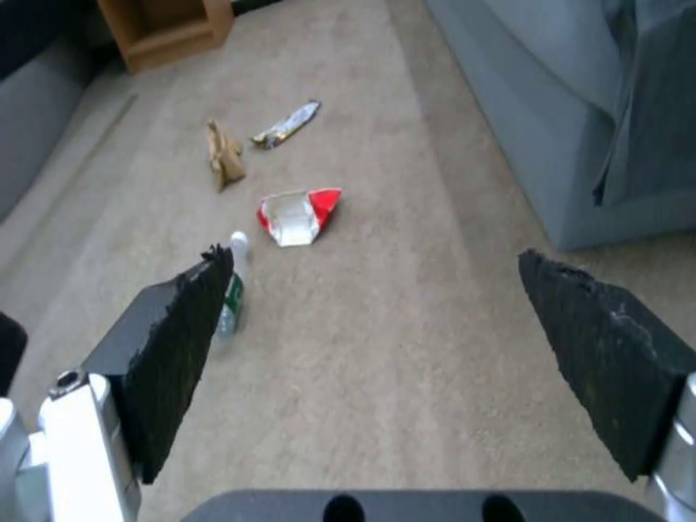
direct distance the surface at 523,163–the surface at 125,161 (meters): 1.016
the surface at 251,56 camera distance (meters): 1.289
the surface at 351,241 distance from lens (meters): 0.619
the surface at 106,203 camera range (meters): 0.874
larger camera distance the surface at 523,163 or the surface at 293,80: surface at 293,80
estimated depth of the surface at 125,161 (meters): 0.995
